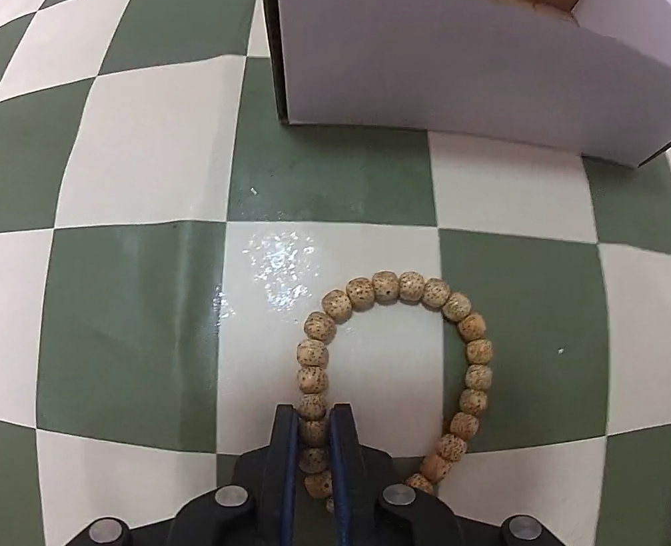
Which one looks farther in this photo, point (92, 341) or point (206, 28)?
point (206, 28)

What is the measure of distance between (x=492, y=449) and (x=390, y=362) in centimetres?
4.9

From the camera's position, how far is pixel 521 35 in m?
0.099

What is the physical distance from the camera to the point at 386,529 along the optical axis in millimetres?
69

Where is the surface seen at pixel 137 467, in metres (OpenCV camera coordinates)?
(-0.068, 0.066, 0.117)

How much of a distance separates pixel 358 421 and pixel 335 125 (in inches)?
4.28

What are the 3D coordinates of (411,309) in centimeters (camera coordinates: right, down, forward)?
(2.6, 1.2, 13.7)

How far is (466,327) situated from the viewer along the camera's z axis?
0.435 ft

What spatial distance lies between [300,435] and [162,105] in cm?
14.1

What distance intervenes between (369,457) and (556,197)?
0.130 meters

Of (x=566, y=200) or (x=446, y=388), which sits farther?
(x=566, y=200)

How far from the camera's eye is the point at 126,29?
0.164 meters

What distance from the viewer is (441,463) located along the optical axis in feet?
0.395

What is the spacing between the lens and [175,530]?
6.1 centimetres

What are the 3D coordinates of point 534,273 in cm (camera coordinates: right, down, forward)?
(7.6, -0.1, 14.4)

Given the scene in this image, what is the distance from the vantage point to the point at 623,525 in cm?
12.1

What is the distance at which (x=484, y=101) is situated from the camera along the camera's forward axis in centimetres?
13.4

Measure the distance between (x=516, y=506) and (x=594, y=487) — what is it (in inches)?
1.56

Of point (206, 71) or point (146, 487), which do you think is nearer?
point (146, 487)

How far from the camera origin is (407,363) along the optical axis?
0.435 feet

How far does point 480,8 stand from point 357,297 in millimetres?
98
